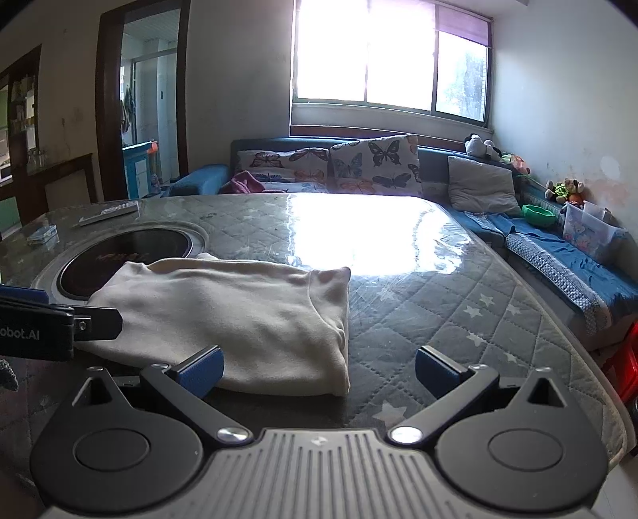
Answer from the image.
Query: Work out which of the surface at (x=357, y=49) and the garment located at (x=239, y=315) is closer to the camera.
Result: the garment located at (x=239, y=315)
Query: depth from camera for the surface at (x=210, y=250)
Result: around 0.40 metres
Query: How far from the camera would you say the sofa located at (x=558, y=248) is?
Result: around 1.30 metres
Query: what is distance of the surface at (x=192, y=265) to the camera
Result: around 0.31 metres
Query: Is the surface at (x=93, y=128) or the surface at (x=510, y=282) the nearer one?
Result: the surface at (x=510, y=282)
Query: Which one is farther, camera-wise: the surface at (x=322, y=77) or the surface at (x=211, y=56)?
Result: the surface at (x=322, y=77)
